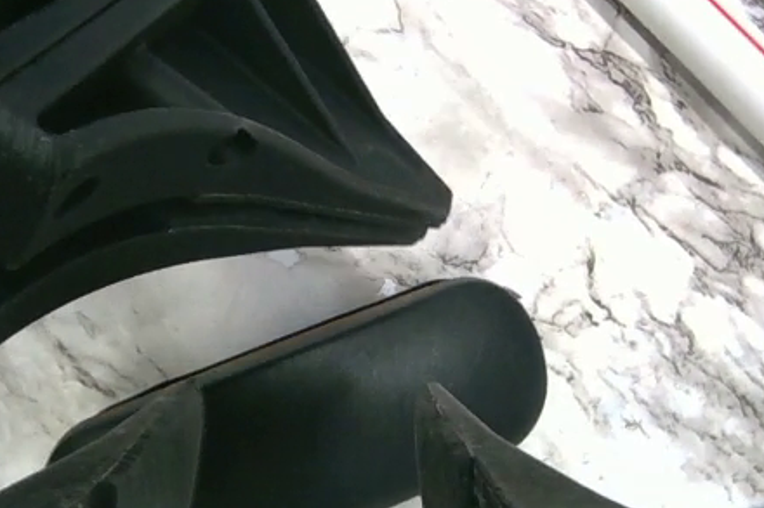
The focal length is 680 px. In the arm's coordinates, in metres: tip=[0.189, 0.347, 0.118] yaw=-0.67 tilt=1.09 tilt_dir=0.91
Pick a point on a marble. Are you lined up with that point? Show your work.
Marble: pixel (707, 316)
Where the gripper would land if lowered vertically: (316, 415)
Offset right in the picture ≈ 0.146 m
Offset up in the picture ≈ 0.039 m
Picture right, in the arm's axes = (cos(yaw), sin(yaw)) = (cos(-0.67), sin(-0.67)) = (0.784, -0.621)
Picture up, in the arm's axes = (-sin(yaw), cos(yaw)) = (0.621, 0.784)
Move = offset right * picture right + offset up * picture up = 0.146 * (0.784, -0.621) + 0.039 * (0.621, 0.784) = (0.139, -0.060) m
Target = tip + move = (0.189, 0.347) + (0.139, -0.060) = (0.328, 0.287) m
Distance to move = sqrt(0.139^2 + (-0.060)^2) = 0.151 m
Lined up (within 0.02 m)? 0.151 >= 0.02, so no
